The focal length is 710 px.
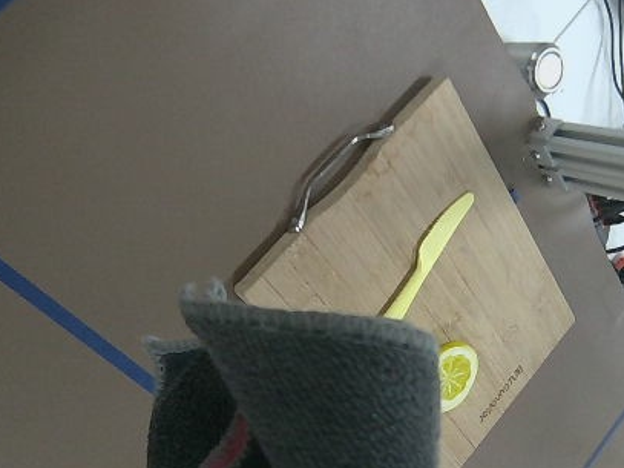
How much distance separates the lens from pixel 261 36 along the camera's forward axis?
0.489m

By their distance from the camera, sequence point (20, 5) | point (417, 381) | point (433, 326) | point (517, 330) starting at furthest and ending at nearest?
1. point (517, 330)
2. point (433, 326)
3. point (20, 5)
4. point (417, 381)

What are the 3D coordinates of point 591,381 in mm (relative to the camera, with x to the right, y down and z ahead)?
(324, 171, 815)

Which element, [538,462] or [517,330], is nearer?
[517,330]

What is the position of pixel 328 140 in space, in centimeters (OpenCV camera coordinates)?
(1.3, -7.0, 53.8)

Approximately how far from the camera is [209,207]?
49.7 cm

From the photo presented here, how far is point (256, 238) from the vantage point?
1.719ft

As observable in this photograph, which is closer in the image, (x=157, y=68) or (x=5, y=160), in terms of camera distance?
(x=5, y=160)

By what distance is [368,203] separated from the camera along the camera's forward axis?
55.3 centimetres

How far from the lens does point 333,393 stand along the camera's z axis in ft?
0.367

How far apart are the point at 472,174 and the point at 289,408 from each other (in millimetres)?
518

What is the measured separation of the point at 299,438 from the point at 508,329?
604 millimetres

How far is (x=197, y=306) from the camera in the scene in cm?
12.6

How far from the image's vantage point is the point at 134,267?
1.566 ft

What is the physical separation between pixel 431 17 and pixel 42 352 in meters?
0.377

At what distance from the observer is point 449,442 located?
2.222ft

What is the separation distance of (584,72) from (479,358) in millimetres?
389

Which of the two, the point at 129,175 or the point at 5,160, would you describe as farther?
the point at 129,175

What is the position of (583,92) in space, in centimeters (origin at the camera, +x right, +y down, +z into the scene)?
(32.4, -16.8, 84.9)

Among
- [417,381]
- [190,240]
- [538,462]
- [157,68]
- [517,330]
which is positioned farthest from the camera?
[538,462]

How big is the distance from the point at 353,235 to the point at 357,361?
1.449ft

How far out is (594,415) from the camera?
0.836m

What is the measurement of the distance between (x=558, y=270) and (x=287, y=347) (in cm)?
66.6
